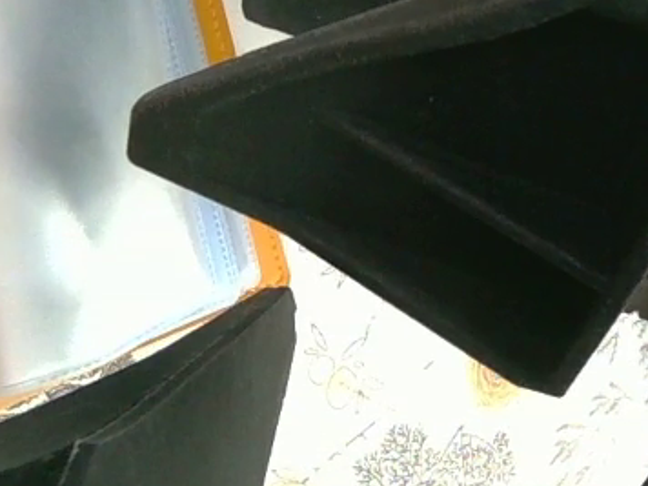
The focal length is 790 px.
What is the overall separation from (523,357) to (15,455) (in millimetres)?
71

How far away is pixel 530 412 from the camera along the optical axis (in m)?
0.305

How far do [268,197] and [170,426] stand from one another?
0.148ft

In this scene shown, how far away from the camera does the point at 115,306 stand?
185 millimetres

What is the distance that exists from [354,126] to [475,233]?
0.025 m

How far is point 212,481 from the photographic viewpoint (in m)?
0.112

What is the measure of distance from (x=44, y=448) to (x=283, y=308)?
70 mm

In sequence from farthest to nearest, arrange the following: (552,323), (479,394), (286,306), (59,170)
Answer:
(479,394) → (59,170) → (286,306) → (552,323)

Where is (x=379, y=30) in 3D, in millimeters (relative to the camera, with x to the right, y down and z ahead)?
(8, -29, 107)

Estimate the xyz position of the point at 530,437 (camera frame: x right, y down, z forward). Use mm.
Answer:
(82, 78, 305)

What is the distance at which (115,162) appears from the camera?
186 mm

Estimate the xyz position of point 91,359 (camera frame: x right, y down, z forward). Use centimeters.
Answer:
(-4.8, 2.4, 18.0)

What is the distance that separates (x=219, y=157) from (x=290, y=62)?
0.88 inches

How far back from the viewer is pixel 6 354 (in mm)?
173

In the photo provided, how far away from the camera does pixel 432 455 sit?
0.271 m

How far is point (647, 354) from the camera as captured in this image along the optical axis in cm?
36.6

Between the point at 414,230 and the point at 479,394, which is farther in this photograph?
the point at 479,394

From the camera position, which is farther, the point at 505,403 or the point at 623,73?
the point at 505,403

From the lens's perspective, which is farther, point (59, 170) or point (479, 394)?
point (479, 394)

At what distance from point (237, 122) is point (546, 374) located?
6.1 centimetres

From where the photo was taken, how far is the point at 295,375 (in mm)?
235

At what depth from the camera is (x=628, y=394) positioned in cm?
35.4

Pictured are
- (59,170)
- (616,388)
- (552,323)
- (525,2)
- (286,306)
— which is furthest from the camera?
(616,388)
